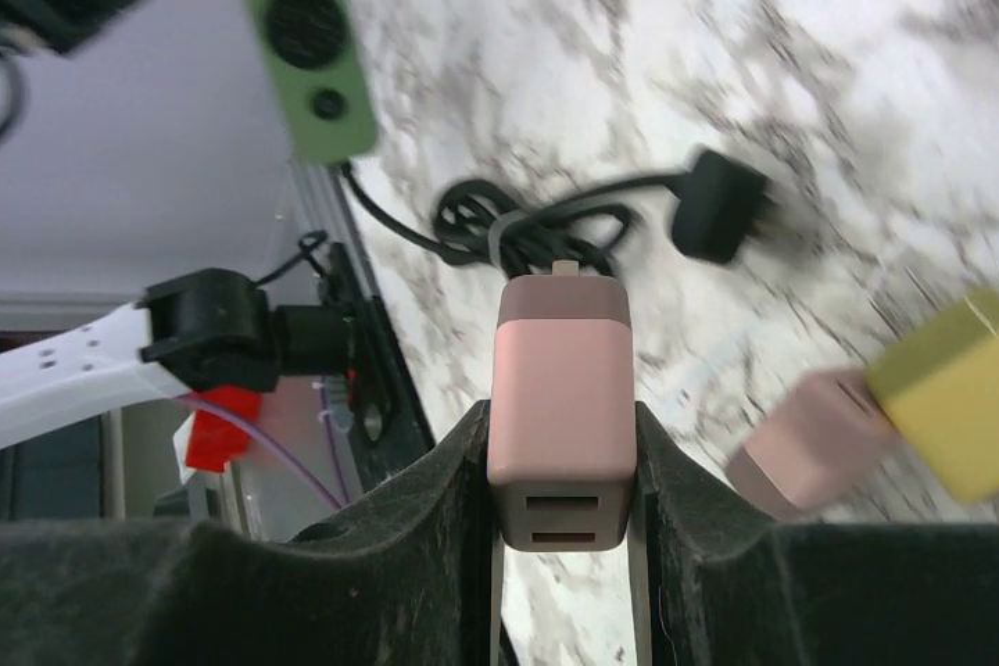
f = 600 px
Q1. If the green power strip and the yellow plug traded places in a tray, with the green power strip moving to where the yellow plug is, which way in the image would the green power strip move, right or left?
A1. right

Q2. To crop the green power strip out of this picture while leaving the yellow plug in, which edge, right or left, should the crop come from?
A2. left

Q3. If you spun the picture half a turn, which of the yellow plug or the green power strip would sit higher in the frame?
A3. the yellow plug

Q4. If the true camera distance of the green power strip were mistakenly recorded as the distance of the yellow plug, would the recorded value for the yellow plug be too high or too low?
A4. too high

